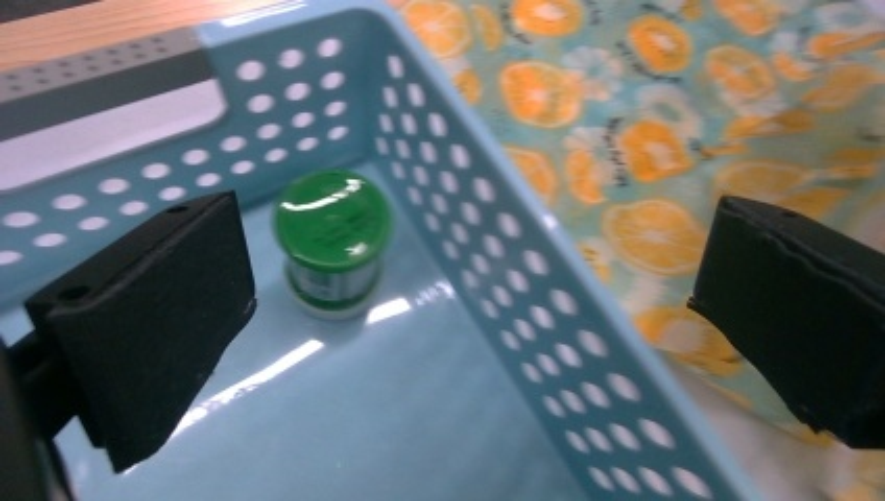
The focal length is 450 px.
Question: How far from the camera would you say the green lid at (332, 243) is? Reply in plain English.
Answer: The green lid at (332, 243) has a depth from the camera of 151 mm.

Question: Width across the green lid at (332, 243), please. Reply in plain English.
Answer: To fit around the green lid at (332, 243), the fingers should spread 37 mm.

